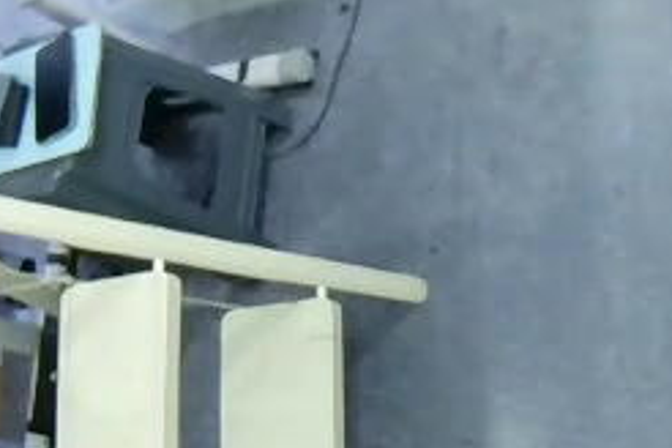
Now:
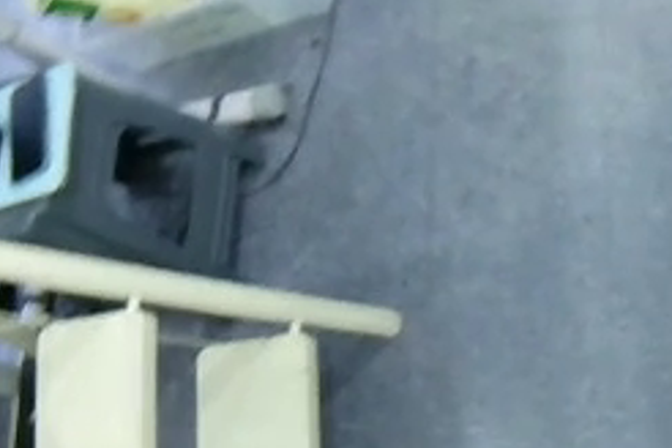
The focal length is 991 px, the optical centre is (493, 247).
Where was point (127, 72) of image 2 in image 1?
[154, 34]
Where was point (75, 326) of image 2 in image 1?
[98, 286]
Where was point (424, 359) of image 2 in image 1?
[450, 325]
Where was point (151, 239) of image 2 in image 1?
[176, 200]
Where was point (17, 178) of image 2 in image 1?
[42, 137]
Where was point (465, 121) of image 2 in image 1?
[495, 88]
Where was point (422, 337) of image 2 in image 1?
[448, 303]
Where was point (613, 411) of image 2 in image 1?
[638, 382]
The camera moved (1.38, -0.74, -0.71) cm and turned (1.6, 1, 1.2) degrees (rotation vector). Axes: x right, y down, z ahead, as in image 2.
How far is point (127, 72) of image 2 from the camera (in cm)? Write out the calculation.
In image 1: (154, 34)
Lens distortion: too large to triangulate
Depth ≈ 194.0 cm
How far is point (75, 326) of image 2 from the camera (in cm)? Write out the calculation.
In image 1: (98, 286)
Lens distortion: too large to triangulate
Depth ≈ 128.4 cm
